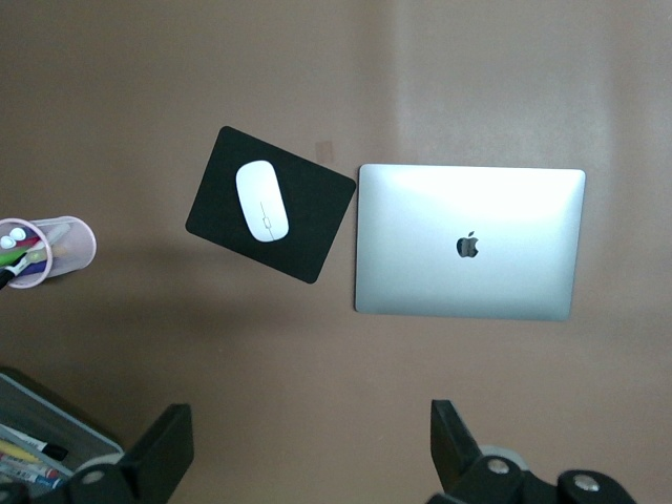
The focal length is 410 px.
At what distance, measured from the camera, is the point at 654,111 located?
1.724 feet

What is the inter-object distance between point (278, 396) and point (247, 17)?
54.2 centimetres

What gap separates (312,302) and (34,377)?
18.44 inches

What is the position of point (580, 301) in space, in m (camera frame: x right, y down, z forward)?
(0.340, 0.064, 0.571)

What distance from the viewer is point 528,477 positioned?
0.341 ft

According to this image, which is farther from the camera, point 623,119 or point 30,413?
point 30,413

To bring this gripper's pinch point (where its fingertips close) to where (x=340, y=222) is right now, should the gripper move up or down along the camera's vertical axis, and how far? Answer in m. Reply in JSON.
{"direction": "up", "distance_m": 0.111}

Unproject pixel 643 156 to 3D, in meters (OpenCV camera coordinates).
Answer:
(0.403, -0.132, 0.535)

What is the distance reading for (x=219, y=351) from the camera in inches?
24.30

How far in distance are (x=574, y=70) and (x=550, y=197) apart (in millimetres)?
165

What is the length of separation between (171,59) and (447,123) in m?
0.387

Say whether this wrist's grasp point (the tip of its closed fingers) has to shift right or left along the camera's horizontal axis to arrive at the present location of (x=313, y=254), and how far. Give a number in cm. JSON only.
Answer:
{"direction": "left", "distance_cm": 2.7}

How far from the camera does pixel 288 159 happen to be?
0.565 m

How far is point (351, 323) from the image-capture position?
1.960 ft

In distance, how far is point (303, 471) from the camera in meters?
0.640

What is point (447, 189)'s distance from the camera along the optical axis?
0.553 metres

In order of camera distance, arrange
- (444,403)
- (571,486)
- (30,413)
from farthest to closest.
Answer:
(30,413)
(444,403)
(571,486)

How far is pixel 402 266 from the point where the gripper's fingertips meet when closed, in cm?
42.4

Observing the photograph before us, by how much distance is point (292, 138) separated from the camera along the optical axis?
56.1 cm

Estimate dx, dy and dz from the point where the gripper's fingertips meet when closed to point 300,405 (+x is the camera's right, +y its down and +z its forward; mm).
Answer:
(-49, 167, 458)

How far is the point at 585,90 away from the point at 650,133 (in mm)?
103

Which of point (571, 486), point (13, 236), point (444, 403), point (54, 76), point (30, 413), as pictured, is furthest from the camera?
point (30, 413)

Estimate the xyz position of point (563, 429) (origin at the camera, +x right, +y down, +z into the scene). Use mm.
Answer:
(334, 259, 601)

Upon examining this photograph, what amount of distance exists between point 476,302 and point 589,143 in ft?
0.854

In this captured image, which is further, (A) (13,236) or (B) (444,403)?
(A) (13,236)

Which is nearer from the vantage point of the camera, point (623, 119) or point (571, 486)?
point (571, 486)

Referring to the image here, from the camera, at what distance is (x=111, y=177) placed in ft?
1.923
